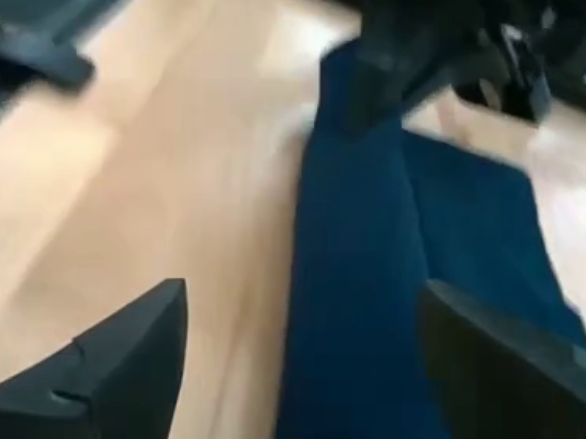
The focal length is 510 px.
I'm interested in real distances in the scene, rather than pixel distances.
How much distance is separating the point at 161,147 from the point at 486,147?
0.231 meters

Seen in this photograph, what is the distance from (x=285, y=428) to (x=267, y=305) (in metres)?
0.046

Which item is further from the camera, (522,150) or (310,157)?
(522,150)

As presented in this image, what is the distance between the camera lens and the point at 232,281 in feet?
0.603

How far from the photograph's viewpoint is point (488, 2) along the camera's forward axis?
250mm

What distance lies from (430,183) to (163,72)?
160 mm

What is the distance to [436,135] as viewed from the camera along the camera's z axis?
0.337 metres

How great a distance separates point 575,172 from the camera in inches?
15.13

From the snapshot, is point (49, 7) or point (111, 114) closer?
point (111, 114)

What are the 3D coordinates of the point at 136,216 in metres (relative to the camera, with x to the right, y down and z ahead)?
(-0.059, -0.001, 0.187)

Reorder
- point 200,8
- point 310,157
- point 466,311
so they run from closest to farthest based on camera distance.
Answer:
point 466,311
point 310,157
point 200,8

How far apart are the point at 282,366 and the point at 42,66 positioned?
0.166 metres

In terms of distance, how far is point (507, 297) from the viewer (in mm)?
245

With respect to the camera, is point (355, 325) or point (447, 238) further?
point (447, 238)

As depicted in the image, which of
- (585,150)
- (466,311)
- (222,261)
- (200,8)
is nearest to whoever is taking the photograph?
(466,311)

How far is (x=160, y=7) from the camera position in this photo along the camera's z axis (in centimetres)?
31.7

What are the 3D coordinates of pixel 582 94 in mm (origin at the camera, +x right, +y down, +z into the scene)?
(265, -115, 482)

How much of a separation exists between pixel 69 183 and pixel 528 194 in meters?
0.271

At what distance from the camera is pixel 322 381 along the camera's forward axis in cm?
16.2

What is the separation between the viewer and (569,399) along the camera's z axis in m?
0.063

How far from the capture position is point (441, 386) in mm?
93

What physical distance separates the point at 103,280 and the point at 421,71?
182mm

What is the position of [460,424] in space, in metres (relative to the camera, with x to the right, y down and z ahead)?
(0.028, 0.034, 0.087)
